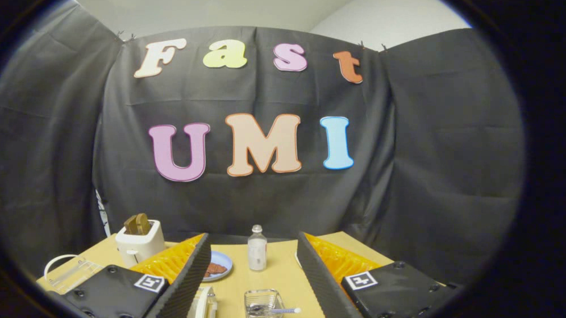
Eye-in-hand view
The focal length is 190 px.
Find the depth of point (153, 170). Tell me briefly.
Close to 731 millimeters.
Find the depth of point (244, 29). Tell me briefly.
Close to 873 millimeters.
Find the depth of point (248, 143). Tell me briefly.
Close to 840 millimeters.
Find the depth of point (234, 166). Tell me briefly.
Close to 821 millimeters.
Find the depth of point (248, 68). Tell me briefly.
Close to 863 millimeters.
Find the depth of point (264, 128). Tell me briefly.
Close to 866 millimeters.
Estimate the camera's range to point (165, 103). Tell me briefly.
Depth: 750 millimeters.
